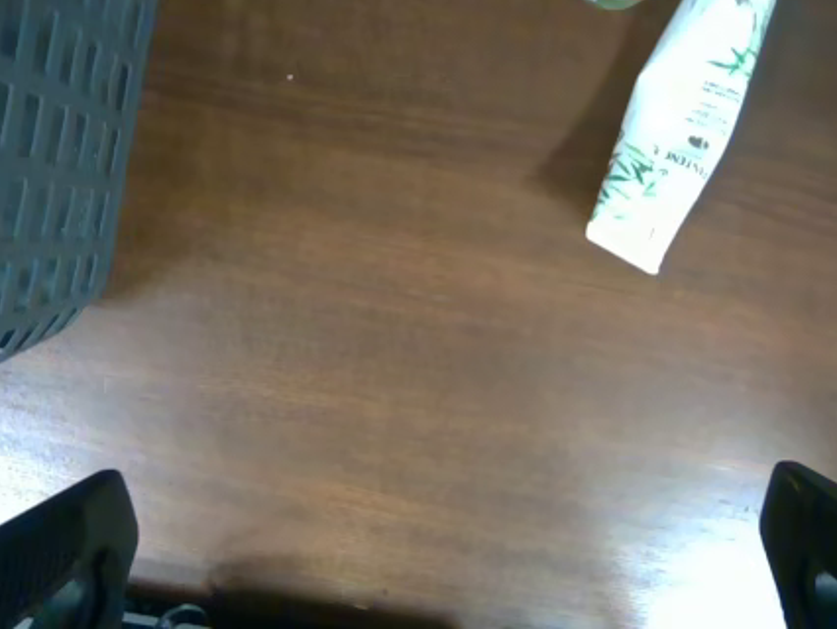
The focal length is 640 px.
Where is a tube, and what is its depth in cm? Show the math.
Location: (698, 69)
Endpoints: (640, 72), (740, 110)
Size in the image = sqrt((740 - 640)^2 + (110 - 72)^2) = 107 px
Real size ≈ 6.4 cm
Distance from the camera = focal length * real size / size in the image = 640 * 6.4 / 107 = 38.3 cm
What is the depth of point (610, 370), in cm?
42.8
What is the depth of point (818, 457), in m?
0.44
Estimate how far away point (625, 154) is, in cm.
39.2
